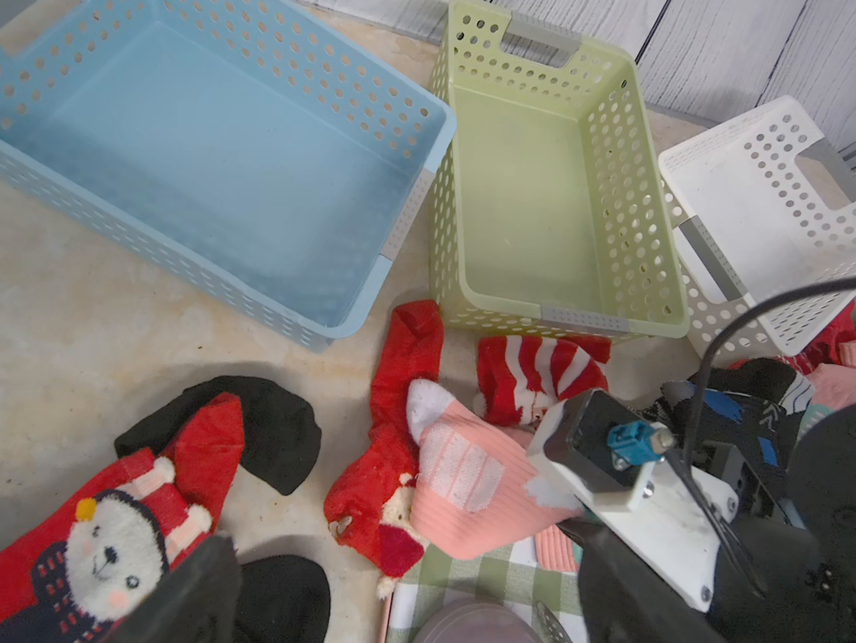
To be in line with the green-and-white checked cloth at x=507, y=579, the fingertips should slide 8.1 cm right.
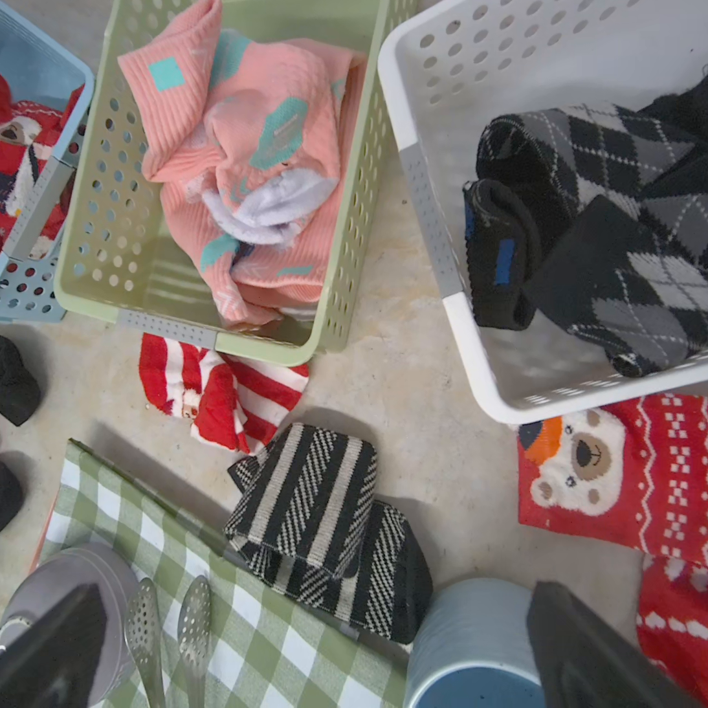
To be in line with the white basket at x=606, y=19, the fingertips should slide 17.3 cm right.
